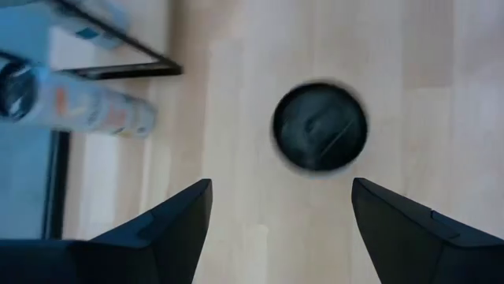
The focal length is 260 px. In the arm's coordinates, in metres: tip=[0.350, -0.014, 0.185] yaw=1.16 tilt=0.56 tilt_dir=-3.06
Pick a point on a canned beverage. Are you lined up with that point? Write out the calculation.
Canned beverage: at (48, 98)
Spot straight below the gripper: (311, 183)
Gap right in the picture ≈ -0.211 m
Gap up in the picture ≈ 0.075 m
Picture right, in the arm's axes = (cos(yaw), sin(yaw)) = (cos(1.16), sin(1.16)) = (0.399, 0.917)
Picture up, in the arm's axes = (-sin(yaw), cos(yaw)) = (-0.917, 0.399)
Move = gap right × picture right + gap up × picture up = -0.211 × (0.399, 0.917) + 0.075 × (-0.917, 0.399) = (-0.153, -0.164) m
New position = tip + move = (0.350, -0.014) + (-0.153, -0.164) = (0.197, -0.178) m
Distance to move = √((-0.153)² + (-0.164)²) = 0.224 m
Lined up (within 0.02 m)? 0.224 ≥ 0.02, so no
